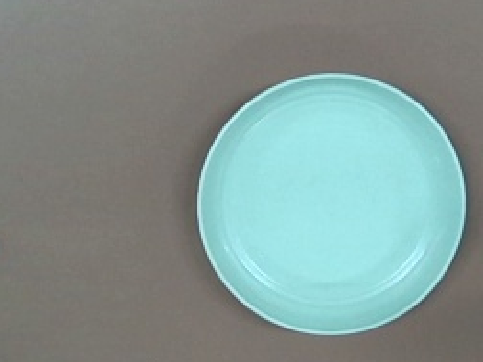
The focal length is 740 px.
Could you tell me the width of the mint-green plate located at (330,198)?
A: 19.9 cm
B: 7.0 cm
C: 11.8 cm
A: 19.9 cm

What depth does the camera see the mint-green plate located at (330,198) at?
A: 56.9 cm
B: 33.7 cm
C: 20.0 cm
D: 95.9 cm
A: 56.9 cm

